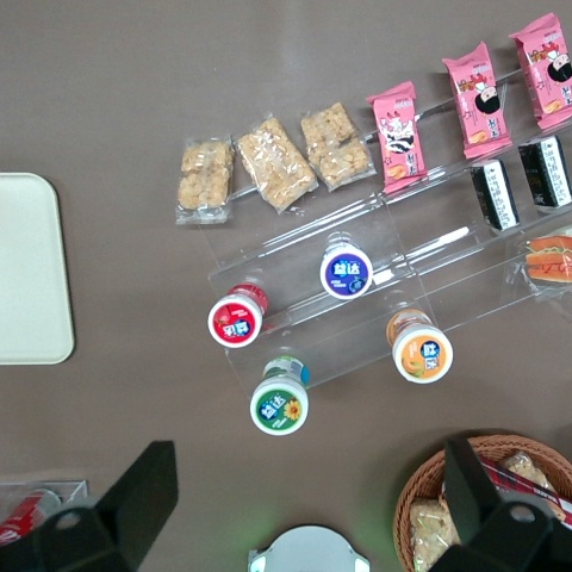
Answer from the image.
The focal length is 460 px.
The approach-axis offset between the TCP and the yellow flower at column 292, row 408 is 27.1 centimeters.
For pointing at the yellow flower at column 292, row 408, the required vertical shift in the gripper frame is down.
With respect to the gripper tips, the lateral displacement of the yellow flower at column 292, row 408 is 4.0 centimeters left.
